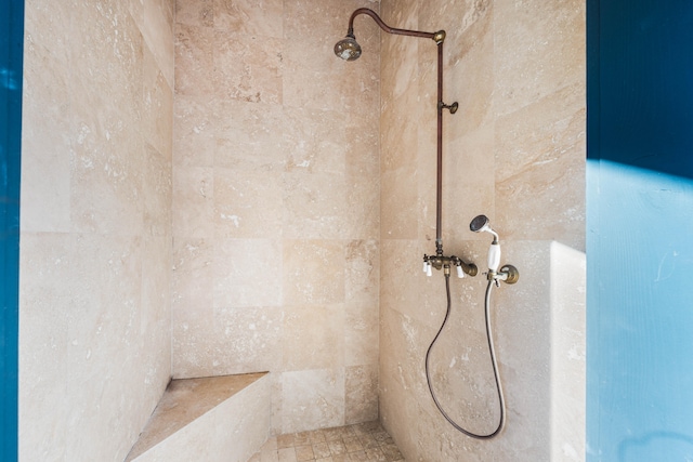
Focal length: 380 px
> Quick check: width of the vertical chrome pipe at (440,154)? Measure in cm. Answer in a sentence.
The width across the vertical chrome pipe at (440,154) works out to 2 centimetres.
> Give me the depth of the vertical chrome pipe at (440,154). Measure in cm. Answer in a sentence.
From where the picture was taken, the vertical chrome pipe at (440,154) is about 181 centimetres away.
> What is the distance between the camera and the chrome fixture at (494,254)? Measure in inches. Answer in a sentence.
The z-distance from the camera to the chrome fixture at (494,254) is 55 inches.
